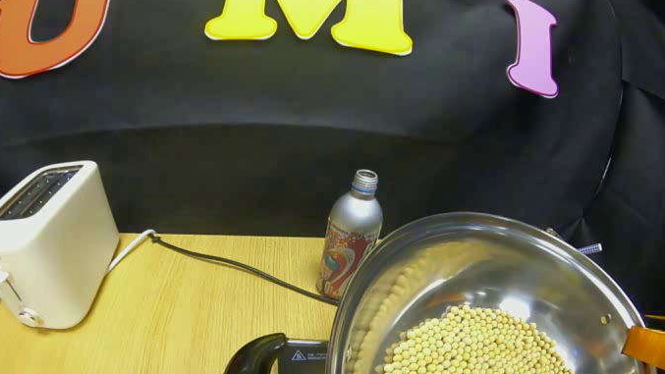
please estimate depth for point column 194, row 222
57.1 cm or so.
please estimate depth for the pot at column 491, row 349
17.4 cm or so.
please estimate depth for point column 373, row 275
16.1 cm or so.
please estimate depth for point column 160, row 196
53.1 cm or so.
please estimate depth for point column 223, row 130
52.0 cm or so.
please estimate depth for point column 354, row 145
57.7 cm or so.
